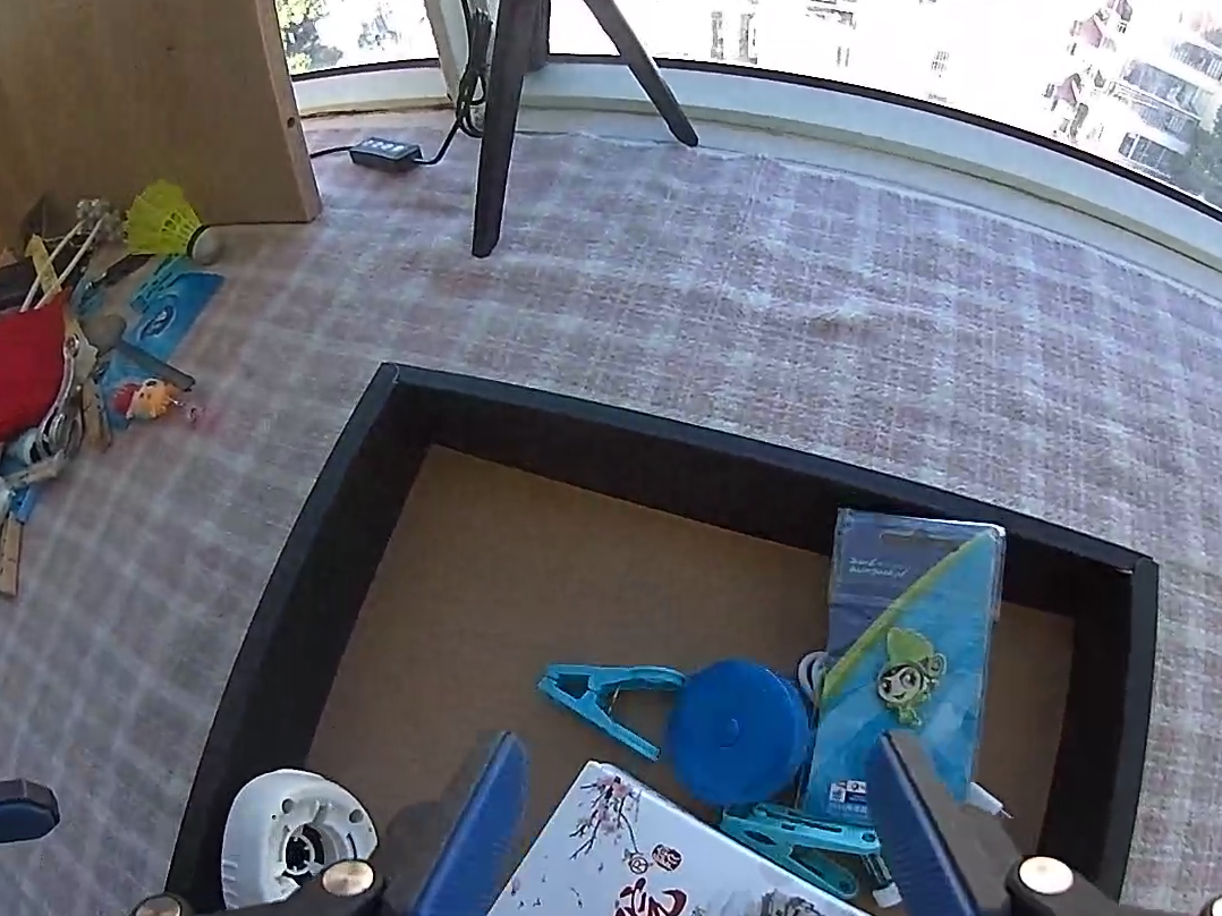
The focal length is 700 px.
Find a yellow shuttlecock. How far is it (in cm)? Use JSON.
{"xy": [172, 218], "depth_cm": 33.0}
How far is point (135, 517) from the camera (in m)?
0.29
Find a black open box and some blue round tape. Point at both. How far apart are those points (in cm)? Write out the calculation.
Black open box: at (286, 598), depth: about 22.1 cm
Blue round tape: at (739, 728), depth: about 23.1 cm
Gap in the image plane: about 16.8 cm
Depth gap = 23.1 - 22.1 = 1.0 cm
Straight-line distance = sqrt(gap in the image plane^2 + depth gap^2) = sqrt(16.8^2 + 1.0^2) = 16.8 cm
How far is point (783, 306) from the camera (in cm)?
32.4
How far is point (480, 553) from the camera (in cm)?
27.5
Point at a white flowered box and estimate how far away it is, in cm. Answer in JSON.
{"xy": [614, 892], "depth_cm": 19.2}
